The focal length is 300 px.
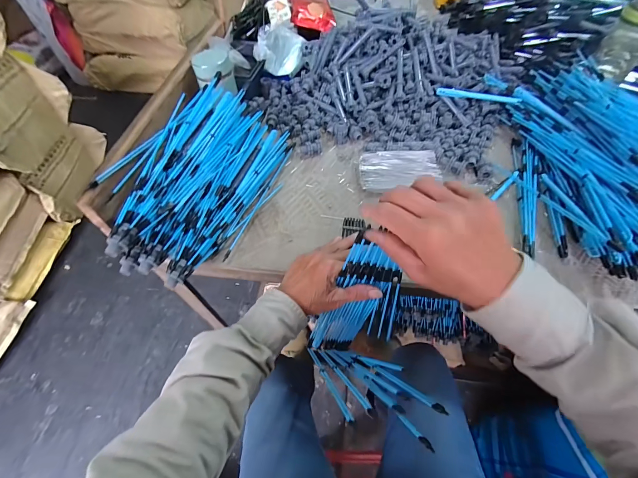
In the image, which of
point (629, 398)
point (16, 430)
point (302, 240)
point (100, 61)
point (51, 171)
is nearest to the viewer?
point (629, 398)

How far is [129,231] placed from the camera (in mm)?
352

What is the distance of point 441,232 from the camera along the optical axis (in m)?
0.221

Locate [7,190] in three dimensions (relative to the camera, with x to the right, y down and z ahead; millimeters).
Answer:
(-1102, -171, 1071)

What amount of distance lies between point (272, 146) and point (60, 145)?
1262 millimetres

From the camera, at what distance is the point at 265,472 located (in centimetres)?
44.5

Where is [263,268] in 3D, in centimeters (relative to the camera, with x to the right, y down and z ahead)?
(-7.6, 4.0, 41.5)

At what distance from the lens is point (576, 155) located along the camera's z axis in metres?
0.445

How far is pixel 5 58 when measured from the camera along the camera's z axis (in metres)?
1.015

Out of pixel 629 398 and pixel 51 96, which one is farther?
pixel 51 96

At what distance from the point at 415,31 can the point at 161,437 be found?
70.5 centimetres

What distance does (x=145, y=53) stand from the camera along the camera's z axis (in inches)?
66.11

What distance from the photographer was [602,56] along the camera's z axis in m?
0.542

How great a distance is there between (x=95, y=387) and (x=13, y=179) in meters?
0.802

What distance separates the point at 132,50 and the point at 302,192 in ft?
6.014

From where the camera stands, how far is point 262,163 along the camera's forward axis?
0.497 m

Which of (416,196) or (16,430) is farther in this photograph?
(16,430)

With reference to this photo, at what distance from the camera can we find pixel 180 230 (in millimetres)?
408

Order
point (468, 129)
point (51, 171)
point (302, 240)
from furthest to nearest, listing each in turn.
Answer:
point (51, 171) → point (468, 129) → point (302, 240)

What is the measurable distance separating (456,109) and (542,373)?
1.541ft

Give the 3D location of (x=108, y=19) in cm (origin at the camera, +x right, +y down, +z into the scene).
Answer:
(-109.9, -114.6, 157.9)

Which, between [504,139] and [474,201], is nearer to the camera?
[474,201]

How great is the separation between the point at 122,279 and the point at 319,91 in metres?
1.133
